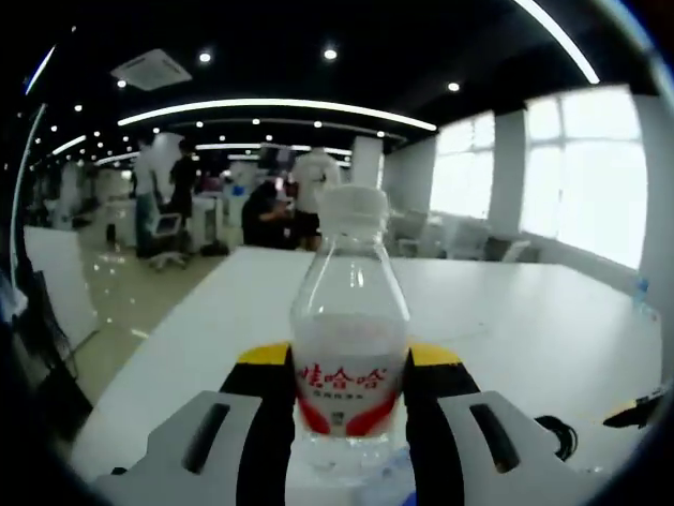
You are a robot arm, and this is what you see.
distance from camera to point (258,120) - 401 cm
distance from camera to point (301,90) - 302 cm
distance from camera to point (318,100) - 329 cm
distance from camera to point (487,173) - 264 cm
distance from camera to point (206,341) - 32 cm
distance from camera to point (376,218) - 9 cm
